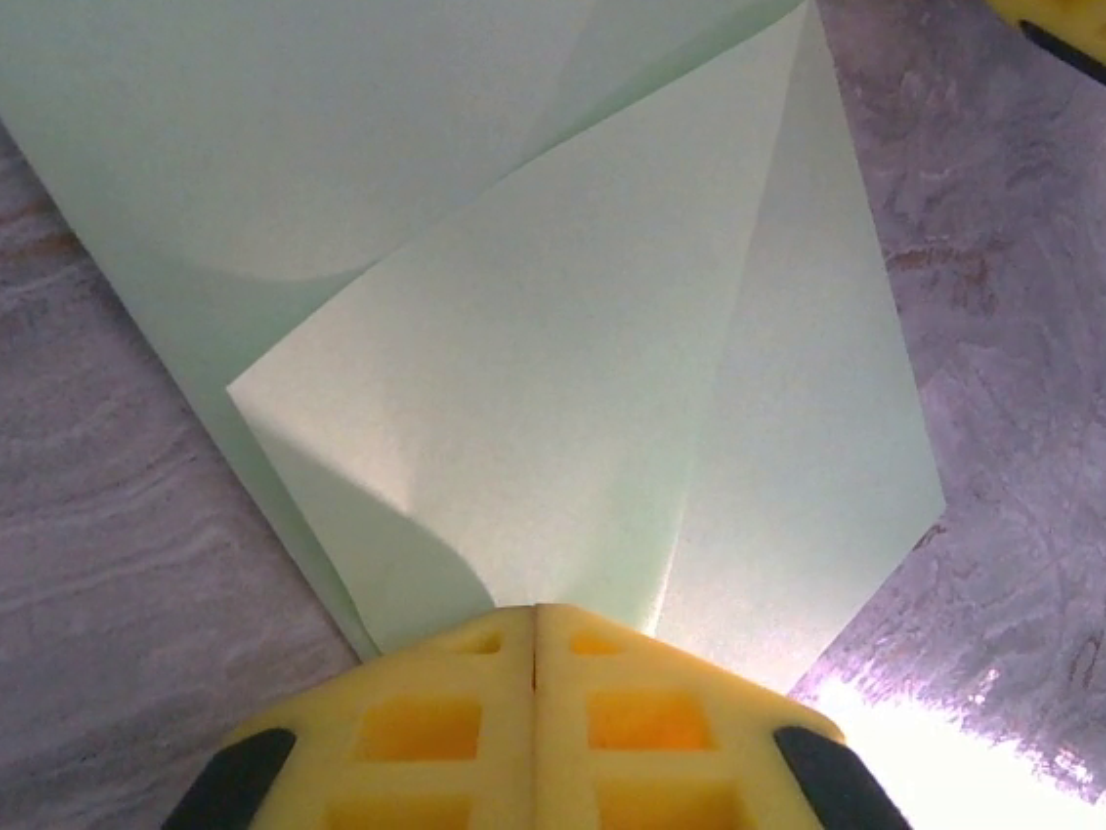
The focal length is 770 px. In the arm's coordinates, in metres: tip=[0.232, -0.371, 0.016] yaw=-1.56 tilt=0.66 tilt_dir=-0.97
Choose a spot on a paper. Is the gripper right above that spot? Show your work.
Paper: pixel (258, 88)
Going straight down, the gripper lands at: (520, 644)
Error right in the image ≈ -0.030 m
Error up in the image ≈ 0.062 m
Image right, in the arm's axes = (cos(yaw), sin(yaw)) = (cos(-1.56), sin(-1.56)) = (0.011, -1.000)
Image up, in the arm's axes = (-sin(yaw), cos(yaw)) = (1.000, 0.011)
Move = error right * image right + error up * image up = -0.030 * (0.011, -1.000) + 0.062 * (1.000, 0.011) = (0.062, 0.031) m
New position = tip + move = (0.232, -0.371) + (0.062, 0.031) = (0.294, -0.340) m
Length of the move = sqrt(0.062^2 + 0.031^2) = 0.069 m
Lined up (within 0.02 m)? 0.069 >= 0.02, so no
